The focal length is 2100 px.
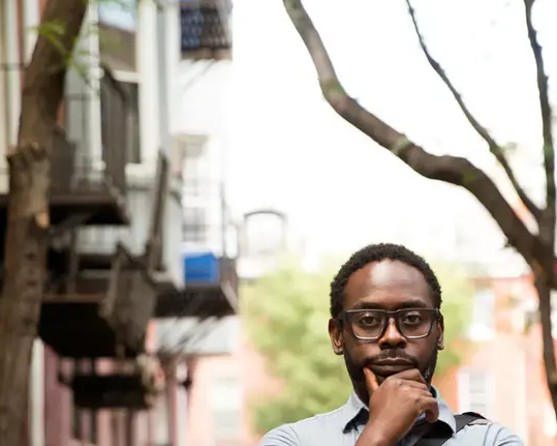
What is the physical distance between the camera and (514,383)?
70661mm

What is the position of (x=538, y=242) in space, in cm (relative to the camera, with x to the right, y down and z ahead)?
(177, 13, 1416)

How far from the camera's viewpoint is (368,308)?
365 centimetres

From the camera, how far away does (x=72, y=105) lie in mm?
22188

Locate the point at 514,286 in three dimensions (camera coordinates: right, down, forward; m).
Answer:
(8.49, 2.26, 75.24)

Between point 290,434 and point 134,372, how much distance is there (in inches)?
830

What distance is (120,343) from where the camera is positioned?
68.8 feet

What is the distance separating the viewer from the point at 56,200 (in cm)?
1787

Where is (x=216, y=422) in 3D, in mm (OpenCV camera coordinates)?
(-2110, 6773, 71173)

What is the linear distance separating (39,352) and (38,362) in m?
0.29

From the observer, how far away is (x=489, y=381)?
7096cm

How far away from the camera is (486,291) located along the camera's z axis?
7573 cm

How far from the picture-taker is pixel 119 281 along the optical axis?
743 inches

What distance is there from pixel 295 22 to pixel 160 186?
732cm

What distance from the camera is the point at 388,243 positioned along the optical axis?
150 inches
